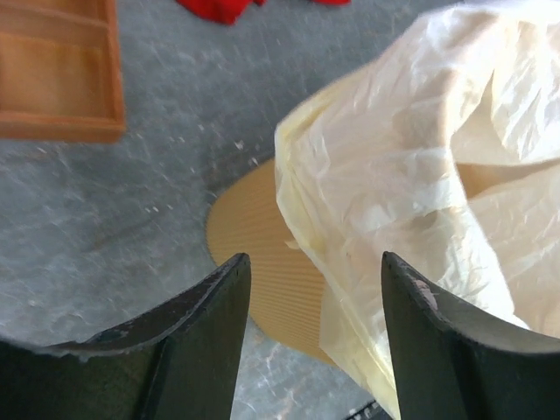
How far does the bag at <485, 184> lie from the point of view of this shot?
A. 29.9 cm
B. 11.4 cm
C. 18.4 cm
D. 48.5 cm
Answer: A
please estimate depth for the surface at <11, 367>
A. 4.0 cm
B. 7.2 cm
Answer: A
From the viewpoint of this shot, is the surface at <268, 263> under 70 cm away?
A. No
B. Yes
Answer: B
Is it more than 20 cm from the camera to the surface at <176, 377>?
A. No
B. Yes
Answer: A
